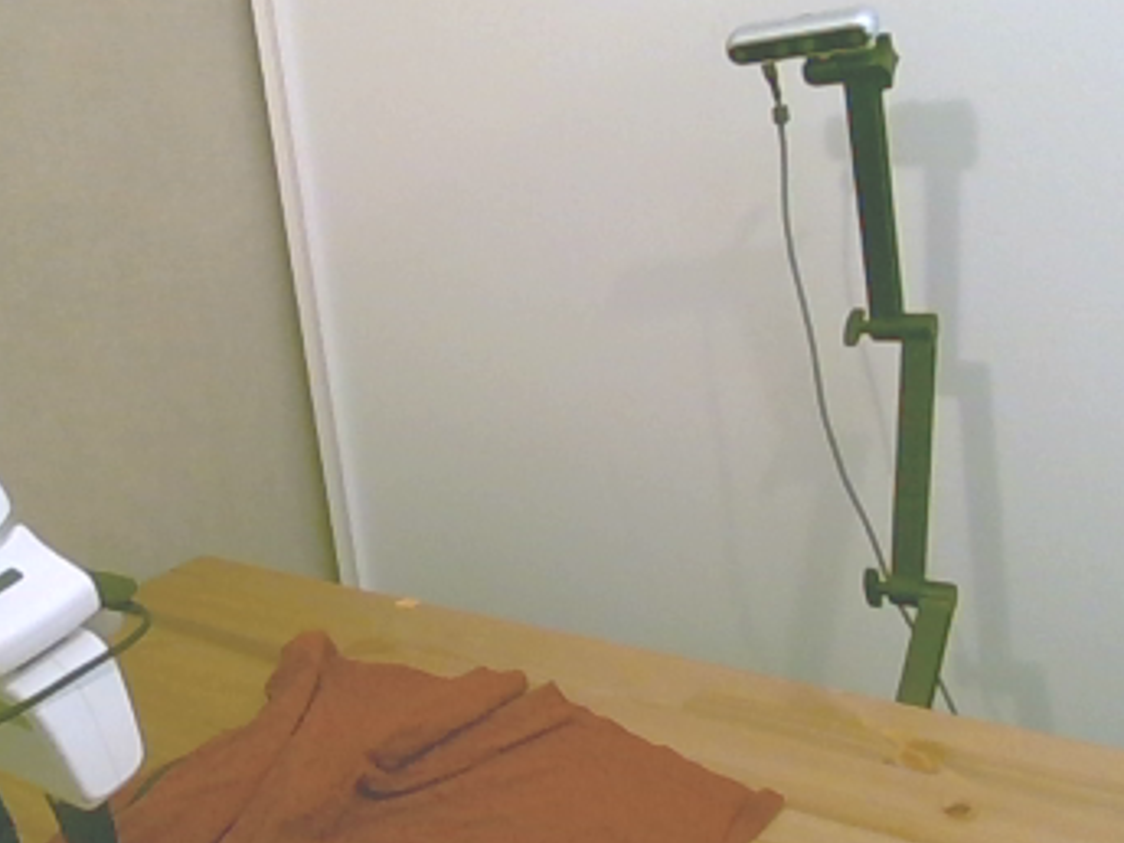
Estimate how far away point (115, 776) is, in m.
0.603
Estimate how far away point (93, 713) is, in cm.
59.4
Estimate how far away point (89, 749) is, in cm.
59.2
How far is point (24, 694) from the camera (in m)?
0.579
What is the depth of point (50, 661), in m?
0.589
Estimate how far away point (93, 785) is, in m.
0.594
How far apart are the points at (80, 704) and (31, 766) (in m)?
0.058
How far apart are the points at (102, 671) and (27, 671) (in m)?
0.035
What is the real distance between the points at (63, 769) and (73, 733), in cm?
2.5
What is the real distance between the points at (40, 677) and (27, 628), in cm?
2.4
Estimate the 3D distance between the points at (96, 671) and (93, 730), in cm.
2.7
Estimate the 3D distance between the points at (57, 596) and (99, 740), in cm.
7.0
